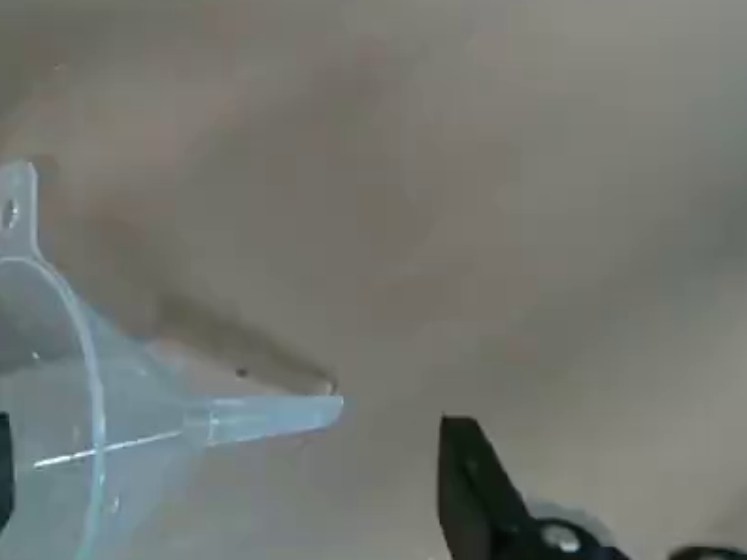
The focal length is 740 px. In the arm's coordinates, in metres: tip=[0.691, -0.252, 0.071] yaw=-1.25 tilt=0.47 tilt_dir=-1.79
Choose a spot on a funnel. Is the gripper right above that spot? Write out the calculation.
Funnel: pixel (104, 421)
Where the gripper would land: (146, 286)
Error right in the picture ≈ -0.018 m
Error up in the picture ≈ -0.040 m
Picture right, in the arm's axes = (cos(yaw), sin(yaw)) = (cos(-1.25), sin(-1.25)) = (0.315, -0.949)
Picture up, in the arm's axes = (-sin(yaw), cos(yaw)) = (0.949, 0.315)
Move = error right × picture right + error up × picture up = -0.018 × (0.315, -0.949) + (-0.040) × (0.949, 0.315) = (-0.044, 0.004) m
New position = tip + move = (0.691, -0.252) + (-0.044, 0.004) = (0.647, -0.248) m
Distance to move = √((-0.044)² + 0.004²) = 0.044 m
Lined up (within 0.02 m)? 0.044 ≥ 0.02, so no
